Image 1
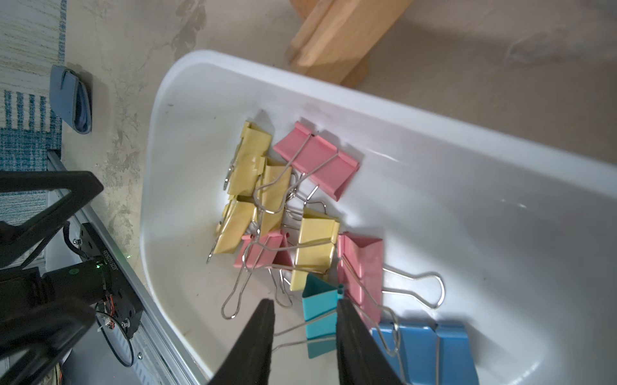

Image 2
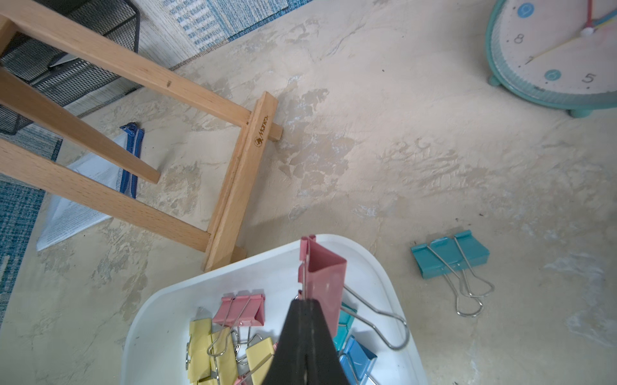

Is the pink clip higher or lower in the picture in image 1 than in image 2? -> higher
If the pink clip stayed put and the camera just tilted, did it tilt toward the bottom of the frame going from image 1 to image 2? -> no
